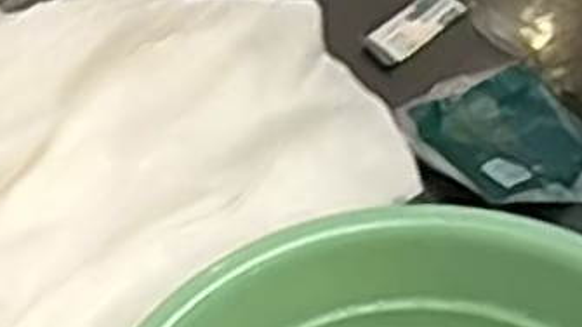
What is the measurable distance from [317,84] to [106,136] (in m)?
0.163

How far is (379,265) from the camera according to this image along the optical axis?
66.3cm

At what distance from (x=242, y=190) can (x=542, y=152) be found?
222mm

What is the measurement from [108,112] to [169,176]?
0.187 ft

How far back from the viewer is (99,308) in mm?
660

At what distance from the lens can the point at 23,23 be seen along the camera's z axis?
776 millimetres

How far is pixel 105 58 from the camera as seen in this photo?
0.758 metres

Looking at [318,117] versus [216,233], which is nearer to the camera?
[216,233]

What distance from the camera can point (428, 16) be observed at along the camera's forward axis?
3.011 ft

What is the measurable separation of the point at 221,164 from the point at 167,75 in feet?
0.238

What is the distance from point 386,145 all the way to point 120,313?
248 millimetres

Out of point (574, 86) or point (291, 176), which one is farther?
point (574, 86)

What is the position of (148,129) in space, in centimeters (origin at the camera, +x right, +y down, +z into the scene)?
(-8.7, -2.1, 73.8)

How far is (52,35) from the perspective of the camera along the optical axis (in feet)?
2.510

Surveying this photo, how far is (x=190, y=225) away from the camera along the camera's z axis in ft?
2.327

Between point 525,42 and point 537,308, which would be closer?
point 537,308

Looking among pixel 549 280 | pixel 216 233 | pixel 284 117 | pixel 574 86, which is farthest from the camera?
pixel 574 86

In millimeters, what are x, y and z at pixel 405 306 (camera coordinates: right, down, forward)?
(63, 79, 675)

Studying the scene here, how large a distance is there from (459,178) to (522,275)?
153 mm

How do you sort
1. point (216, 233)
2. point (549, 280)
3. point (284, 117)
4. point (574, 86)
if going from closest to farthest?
point (549, 280) → point (216, 233) → point (284, 117) → point (574, 86)

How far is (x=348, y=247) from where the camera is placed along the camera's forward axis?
65.9cm

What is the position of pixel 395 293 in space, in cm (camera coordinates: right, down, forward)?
(5.7, 7.1, 67.0)

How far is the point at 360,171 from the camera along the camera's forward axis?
31.83 inches
